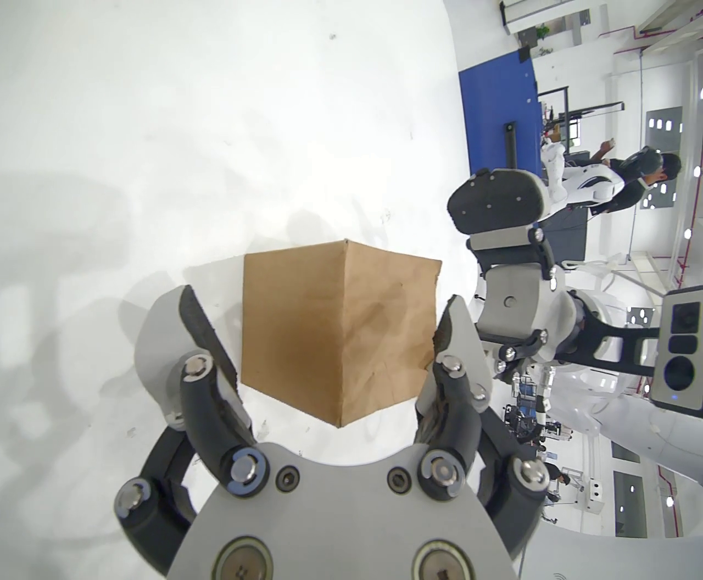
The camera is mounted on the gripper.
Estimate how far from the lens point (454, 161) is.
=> 19.0 in
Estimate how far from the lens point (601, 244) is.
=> 201.1 in
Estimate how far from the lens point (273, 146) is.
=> 6.8 in
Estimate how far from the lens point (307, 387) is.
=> 4.8 in
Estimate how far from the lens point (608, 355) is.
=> 7.4 in
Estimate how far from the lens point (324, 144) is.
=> 8.3 in
